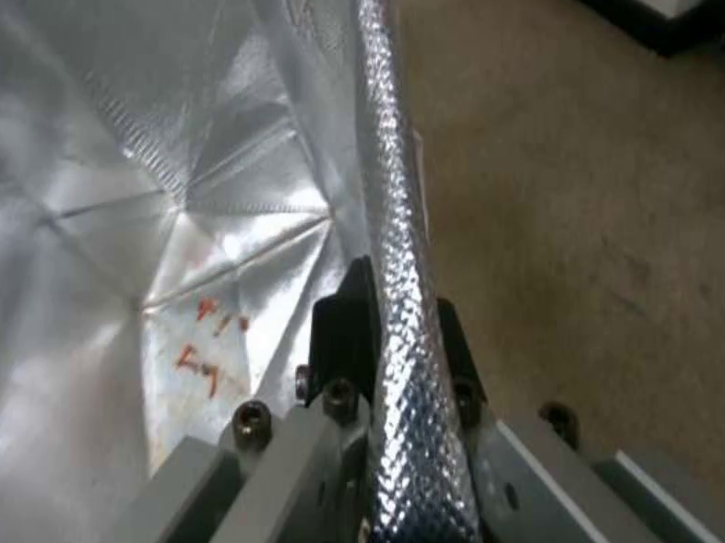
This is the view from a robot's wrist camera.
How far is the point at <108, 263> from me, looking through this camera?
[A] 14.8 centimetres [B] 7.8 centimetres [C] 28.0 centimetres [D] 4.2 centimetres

[C] 28.0 centimetres

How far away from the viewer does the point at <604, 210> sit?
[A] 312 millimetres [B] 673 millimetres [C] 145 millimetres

[B] 673 millimetres

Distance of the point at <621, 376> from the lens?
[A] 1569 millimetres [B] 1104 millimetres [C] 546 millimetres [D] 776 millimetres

[C] 546 millimetres

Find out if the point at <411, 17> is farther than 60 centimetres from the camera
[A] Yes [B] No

[A] Yes

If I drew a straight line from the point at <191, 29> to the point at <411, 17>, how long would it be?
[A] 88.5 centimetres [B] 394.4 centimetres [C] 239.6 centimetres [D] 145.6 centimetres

[A] 88.5 centimetres

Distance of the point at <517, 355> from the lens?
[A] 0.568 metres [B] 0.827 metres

[A] 0.568 metres

